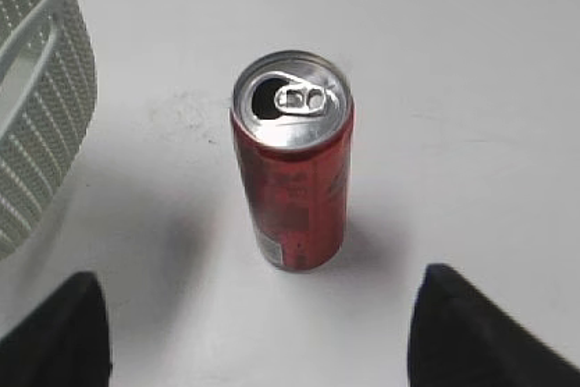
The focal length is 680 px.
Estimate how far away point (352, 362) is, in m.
0.371
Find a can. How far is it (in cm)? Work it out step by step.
Location: (294, 103)
Edges: (238, 161), (349, 161)
Size in pixels = 349 - 238 = 111 px
Real size ≈ 5.1 cm
Distance from the camera = focal length * real size / size in pixels = 680 * 5.1 / 111 = 31.2 cm
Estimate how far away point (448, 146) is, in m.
0.435
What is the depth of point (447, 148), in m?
0.435
